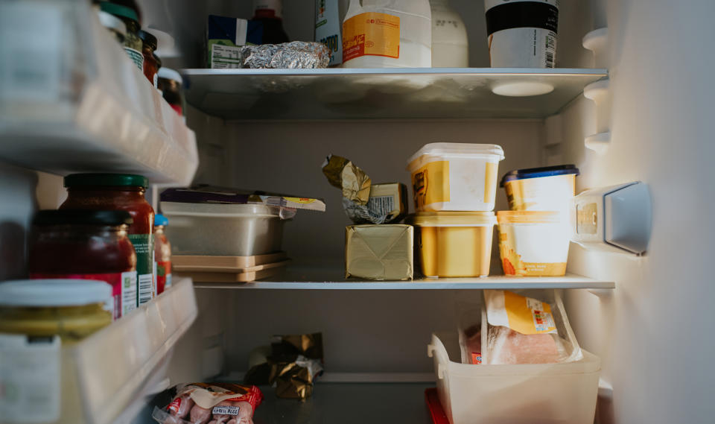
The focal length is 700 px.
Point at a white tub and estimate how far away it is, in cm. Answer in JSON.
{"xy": [455, 176], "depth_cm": 84.2}
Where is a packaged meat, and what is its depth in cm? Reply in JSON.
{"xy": [526, 329], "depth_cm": 84.1}
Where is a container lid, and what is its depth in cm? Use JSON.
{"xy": [82, 217], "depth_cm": 50.0}
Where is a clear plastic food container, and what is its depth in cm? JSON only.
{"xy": [223, 229], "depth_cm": 81.1}
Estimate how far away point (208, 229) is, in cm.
81.1
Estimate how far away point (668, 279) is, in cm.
70.3
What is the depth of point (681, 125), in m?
0.680
